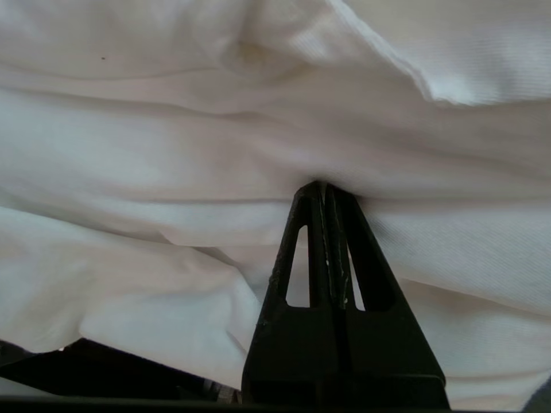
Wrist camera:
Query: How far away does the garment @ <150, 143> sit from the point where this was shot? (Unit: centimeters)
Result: 13.2 cm
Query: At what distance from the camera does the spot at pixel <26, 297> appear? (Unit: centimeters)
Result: 15.6 cm
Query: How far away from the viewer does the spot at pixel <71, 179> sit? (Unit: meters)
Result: 0.139 m
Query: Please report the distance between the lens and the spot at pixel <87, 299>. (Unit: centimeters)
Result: 16.5 cm
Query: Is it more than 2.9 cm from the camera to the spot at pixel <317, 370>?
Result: Yes
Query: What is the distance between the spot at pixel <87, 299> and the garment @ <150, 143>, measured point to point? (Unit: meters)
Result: 0.081 m
